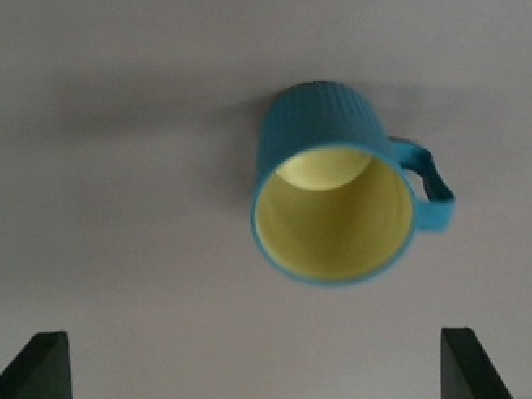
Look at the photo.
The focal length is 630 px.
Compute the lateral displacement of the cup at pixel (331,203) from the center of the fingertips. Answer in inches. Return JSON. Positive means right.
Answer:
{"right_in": 1.3}
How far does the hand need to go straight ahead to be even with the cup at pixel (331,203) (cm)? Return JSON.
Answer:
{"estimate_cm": 22.8}
